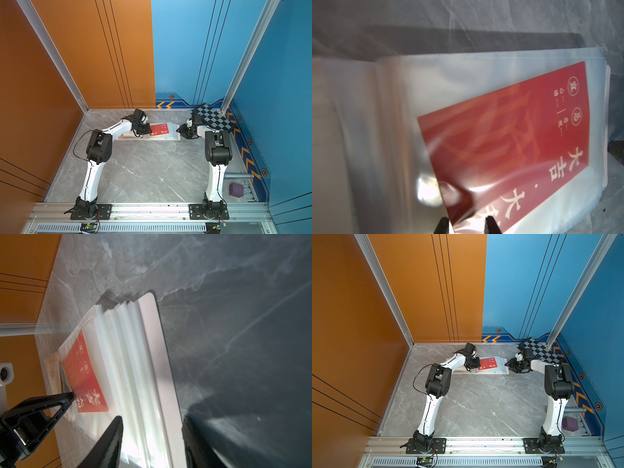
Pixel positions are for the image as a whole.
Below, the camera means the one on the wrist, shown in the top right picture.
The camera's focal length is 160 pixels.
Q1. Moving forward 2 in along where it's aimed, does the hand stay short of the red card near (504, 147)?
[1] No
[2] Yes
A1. 1

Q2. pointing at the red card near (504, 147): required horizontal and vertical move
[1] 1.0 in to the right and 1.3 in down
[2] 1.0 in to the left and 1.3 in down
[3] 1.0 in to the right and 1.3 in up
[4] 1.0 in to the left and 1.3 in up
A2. 3

